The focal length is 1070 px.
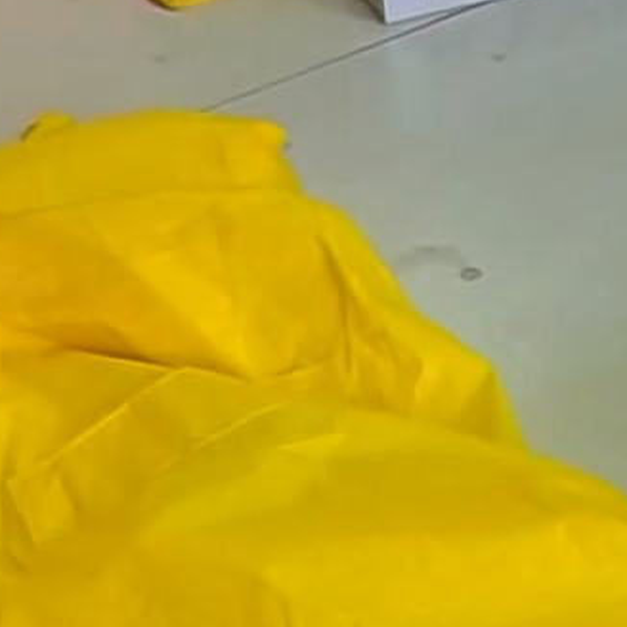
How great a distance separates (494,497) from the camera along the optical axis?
44.0 cm

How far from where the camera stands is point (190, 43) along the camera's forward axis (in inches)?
44.51

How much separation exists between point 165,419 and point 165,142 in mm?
186

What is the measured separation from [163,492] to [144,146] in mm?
231

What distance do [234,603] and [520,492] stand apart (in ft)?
0.40

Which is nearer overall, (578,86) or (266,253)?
(266,253)

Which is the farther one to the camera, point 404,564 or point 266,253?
point 266,253

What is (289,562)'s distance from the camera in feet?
1.38

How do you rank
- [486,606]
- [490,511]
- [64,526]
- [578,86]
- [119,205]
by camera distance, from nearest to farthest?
1. [486,606]
2. [490,511]
3. [64,526]
4. [119,205]
5. [578,86]

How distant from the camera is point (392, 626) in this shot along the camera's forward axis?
0.39 m

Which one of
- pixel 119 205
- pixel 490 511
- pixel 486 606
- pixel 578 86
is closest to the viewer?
pixel 486 606

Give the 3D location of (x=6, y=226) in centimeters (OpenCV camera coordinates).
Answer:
(-17.5, -5.0, 62.8)

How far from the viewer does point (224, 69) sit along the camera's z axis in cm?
114.9

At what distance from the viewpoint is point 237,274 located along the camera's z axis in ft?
2.00

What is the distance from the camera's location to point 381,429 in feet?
1.68

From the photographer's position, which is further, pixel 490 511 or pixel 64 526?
pixel 64 526

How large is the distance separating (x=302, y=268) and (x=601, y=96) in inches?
23.45

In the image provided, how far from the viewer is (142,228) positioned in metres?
0.61

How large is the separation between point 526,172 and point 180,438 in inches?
26.71

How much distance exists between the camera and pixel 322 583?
0.41 meters

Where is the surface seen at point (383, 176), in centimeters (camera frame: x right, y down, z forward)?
(6.8, -13.3, 103.5)

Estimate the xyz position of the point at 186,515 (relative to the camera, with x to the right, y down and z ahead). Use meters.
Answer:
(-0.054, 0.087, 0.468)

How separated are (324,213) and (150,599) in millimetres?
255
